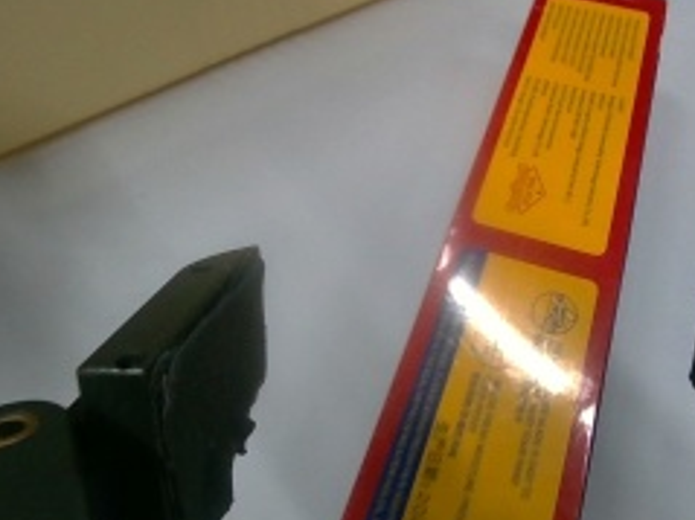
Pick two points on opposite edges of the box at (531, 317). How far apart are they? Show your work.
Physical size ≈ 5.1 cm
Opposite edges: (431, 284), (610, 343)
Size in pixels = √((610 − 431)² + (343 − 284)²) = 188 px
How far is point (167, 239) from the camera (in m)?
0.242
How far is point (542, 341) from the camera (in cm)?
16.7
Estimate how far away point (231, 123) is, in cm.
27.6
